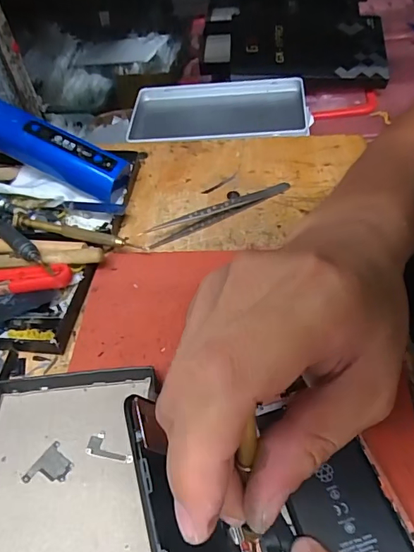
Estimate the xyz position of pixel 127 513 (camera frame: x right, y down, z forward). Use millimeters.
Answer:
(-39, 116, 214)

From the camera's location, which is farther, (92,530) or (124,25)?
(124,25)

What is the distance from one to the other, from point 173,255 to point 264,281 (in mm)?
195

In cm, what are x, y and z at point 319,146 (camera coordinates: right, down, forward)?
(10.0, -11.5, 40.2)

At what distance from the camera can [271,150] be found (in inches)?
15.95

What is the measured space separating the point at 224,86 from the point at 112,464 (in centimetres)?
40.1

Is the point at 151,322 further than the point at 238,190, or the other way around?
the point at 238,190

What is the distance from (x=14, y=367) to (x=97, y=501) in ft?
0.357

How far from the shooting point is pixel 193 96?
492mm

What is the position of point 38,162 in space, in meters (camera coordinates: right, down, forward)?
(-0.138, -0.093, 0.363)

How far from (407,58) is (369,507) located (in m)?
0.506

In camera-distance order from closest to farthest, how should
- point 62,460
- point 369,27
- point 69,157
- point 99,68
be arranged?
point 62,460 < point 69,157 < point 369,27 < point 99,68

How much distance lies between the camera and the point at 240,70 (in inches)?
18.83

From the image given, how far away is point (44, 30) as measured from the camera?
0.738 m

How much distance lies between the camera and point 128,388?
0.262 m

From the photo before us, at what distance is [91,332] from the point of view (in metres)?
0.291

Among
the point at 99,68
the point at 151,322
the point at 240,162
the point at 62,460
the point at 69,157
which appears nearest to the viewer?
the point at 62,460

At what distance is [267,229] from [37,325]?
0.596 feet

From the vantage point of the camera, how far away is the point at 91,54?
762mm

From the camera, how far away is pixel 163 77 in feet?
2.114

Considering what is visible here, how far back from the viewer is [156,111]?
0.495 m

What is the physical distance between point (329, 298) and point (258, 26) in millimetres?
471

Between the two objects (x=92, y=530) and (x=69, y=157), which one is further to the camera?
(x=69, y=157)
